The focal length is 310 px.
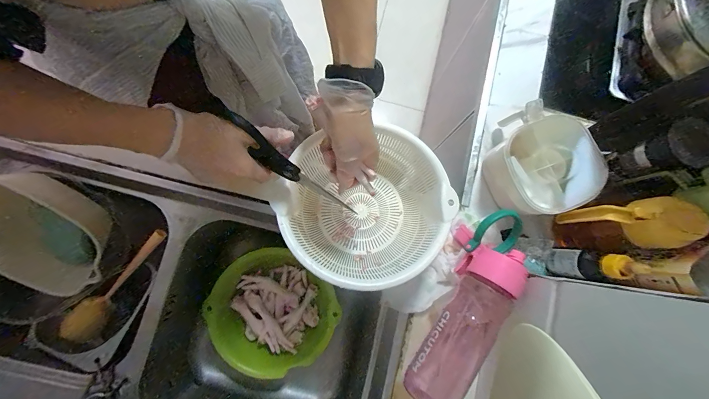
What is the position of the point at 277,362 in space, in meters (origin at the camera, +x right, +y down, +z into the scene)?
(-0.153, 0.325, 0.620)

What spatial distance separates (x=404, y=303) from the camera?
0.499 m

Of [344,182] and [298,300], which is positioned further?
[298,300]

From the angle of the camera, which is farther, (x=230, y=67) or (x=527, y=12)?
(x=527, y=12)

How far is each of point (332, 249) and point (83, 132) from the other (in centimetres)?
33.0

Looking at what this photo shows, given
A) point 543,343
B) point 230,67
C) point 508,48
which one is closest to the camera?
point 543,343

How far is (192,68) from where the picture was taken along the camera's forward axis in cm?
39.4

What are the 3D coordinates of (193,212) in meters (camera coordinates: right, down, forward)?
(-0.275, 0.022, 0.530)

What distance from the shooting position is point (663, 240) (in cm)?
37.9

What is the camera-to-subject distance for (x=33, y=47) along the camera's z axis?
285 millimetres

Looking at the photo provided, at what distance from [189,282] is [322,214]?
279 millimetres

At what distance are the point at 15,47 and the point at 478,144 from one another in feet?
1.942

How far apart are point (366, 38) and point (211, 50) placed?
0.186 m

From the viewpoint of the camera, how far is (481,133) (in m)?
0.560

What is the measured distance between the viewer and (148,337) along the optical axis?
498 millimetres

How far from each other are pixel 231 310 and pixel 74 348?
9.83 inches

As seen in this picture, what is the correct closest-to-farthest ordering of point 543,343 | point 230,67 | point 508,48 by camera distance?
point 543,343 < point 230,67 < point 508,48

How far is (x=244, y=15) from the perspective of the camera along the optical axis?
1.143ft

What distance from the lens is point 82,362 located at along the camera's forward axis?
519 millimetres

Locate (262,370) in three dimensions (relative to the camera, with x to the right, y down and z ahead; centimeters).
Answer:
(-18.1, 33.5, 60.8)

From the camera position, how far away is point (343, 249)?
19.51 inches
